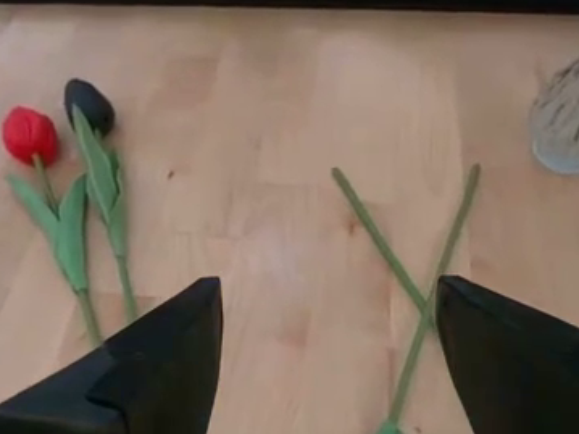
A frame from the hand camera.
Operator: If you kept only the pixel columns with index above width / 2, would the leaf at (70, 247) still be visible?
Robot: No
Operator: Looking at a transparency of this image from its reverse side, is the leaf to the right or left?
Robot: Right
